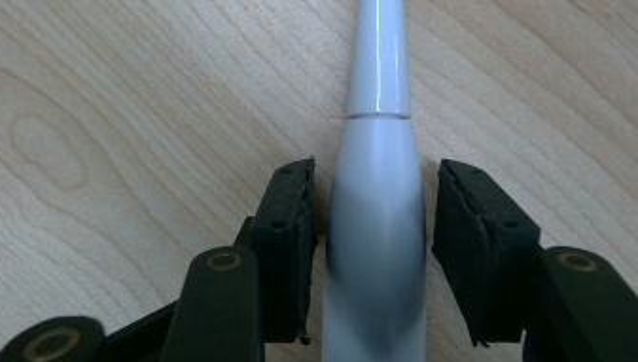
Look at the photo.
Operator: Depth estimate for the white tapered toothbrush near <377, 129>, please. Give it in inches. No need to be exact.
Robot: 3 inches
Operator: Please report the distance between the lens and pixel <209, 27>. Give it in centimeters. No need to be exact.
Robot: 11 centimeters
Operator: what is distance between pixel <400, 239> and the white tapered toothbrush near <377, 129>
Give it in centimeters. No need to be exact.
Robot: 2 centimeters
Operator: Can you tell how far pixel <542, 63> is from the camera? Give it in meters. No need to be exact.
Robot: 0.11 meters
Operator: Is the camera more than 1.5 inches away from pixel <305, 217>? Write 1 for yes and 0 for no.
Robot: 1
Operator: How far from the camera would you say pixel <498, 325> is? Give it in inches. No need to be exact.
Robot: 3 inches
